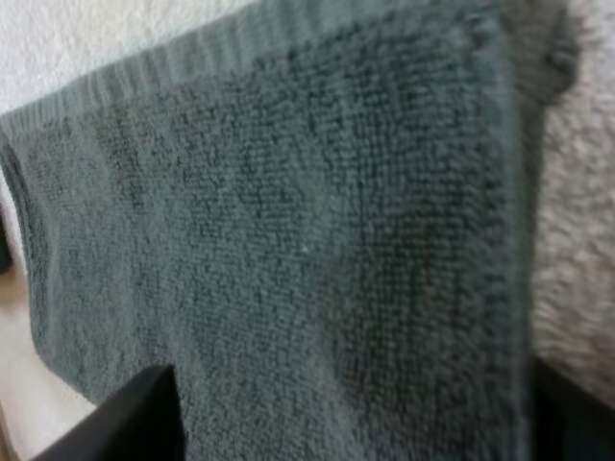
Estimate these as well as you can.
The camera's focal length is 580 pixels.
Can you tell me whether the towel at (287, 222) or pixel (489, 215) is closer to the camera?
Pixel (489, 215)

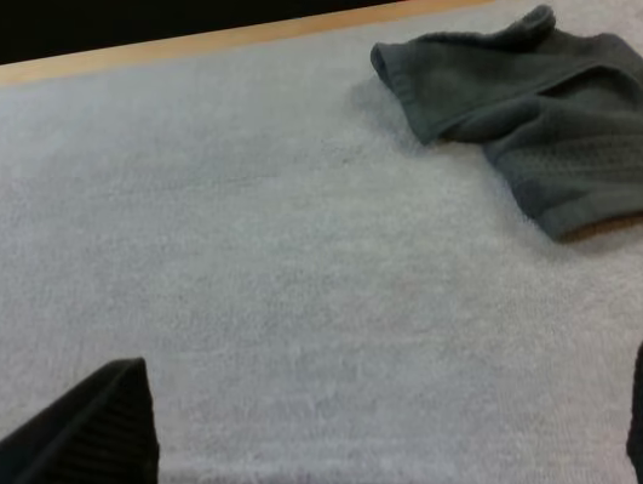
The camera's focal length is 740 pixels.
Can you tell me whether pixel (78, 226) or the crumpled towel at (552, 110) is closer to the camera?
The crumpled towel at (552, 110)

